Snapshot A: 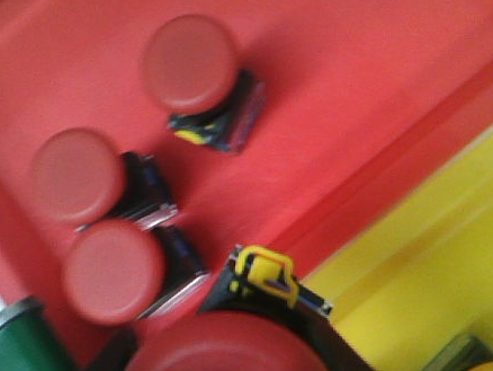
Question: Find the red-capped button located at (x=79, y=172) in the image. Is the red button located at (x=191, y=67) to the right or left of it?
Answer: Right

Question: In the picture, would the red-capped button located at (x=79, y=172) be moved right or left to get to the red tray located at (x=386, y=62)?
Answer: Right

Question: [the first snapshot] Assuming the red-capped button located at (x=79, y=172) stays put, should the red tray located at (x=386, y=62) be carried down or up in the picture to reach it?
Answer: Down

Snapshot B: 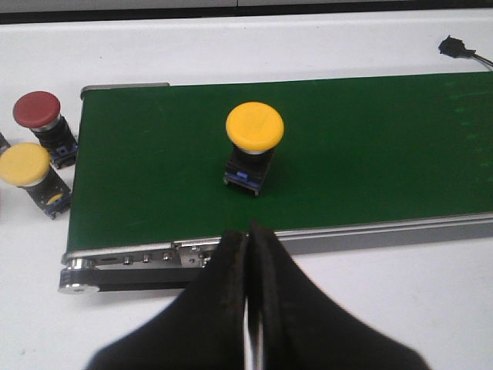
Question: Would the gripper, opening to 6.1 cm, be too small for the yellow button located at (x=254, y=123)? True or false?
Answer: False

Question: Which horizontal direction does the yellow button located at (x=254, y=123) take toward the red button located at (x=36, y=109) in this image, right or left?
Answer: Left

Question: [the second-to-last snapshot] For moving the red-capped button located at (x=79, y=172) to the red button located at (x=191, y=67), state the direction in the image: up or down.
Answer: Up

